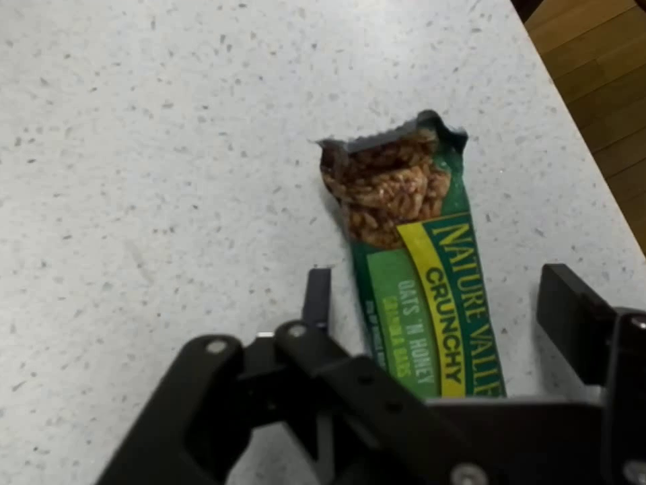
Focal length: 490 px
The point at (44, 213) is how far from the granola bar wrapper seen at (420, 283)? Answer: About 14.0 centimeters.
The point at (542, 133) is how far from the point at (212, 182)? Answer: About 12.3 centimeters.
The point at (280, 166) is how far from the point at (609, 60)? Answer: About 107.9 centimeters.
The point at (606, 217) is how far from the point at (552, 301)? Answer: About 5.2 centimeters.
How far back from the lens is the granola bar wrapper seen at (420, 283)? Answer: About 16.7 centimeters.
